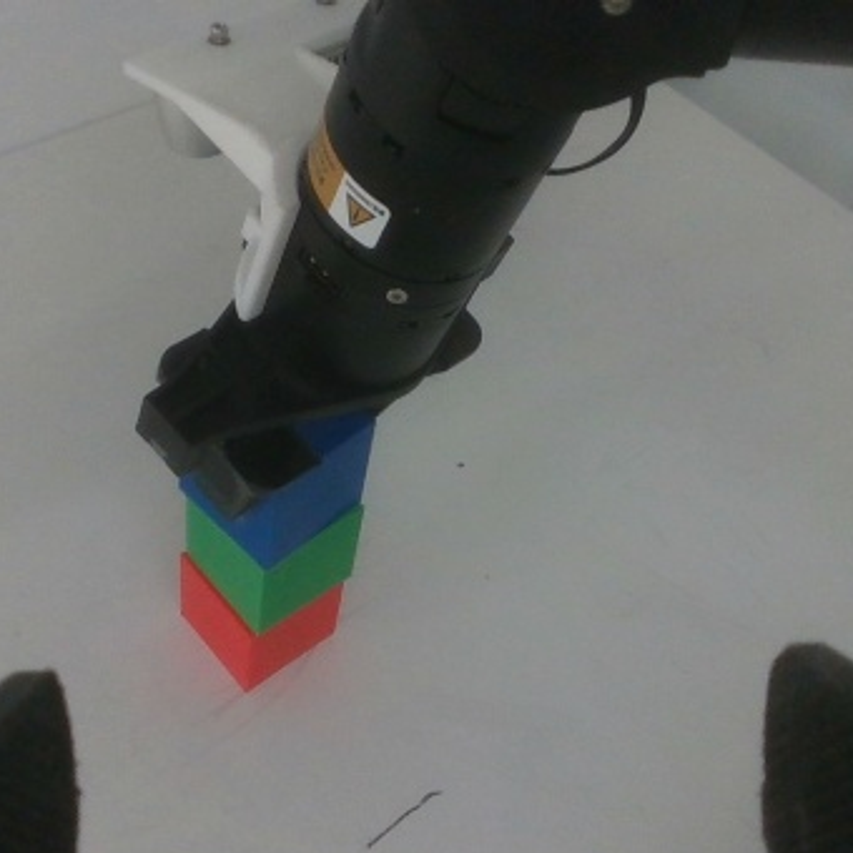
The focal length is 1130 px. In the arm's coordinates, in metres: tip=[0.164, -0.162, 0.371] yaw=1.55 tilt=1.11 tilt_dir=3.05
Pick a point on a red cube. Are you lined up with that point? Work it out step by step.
Red cube: at (289, 641)
Where the gripper would land, going straight down: below the picture
Error right in the picture: about -0.014 m
Error up in the picture: about 0.207 m
Picture right, in the arm's axes = (cos(yaw), sin(yaw)) = (cos(1.55), sin(1.55)) = (0.021, 1.000)
Picture up, in the arm's axes = (-sin(yaw), cos(yaw)) = (-1.000, 0.021)
Move = error right * picture right + error up * picture up = -0.014 * (0.021, 1.000) + 0.207 * (-1.000, 0.021) = (-0.207, -0.010) m
Target = tip + move = (0.164, -0.162) + (-0.207, -0.010) = (-0.043, -0.172) m
Length of the move = sqrt((-0.207)^2 + (-0.010)^2) = 0.207 m
Lined up (within 0.02 m)? 0.207 >= 0.02, so no
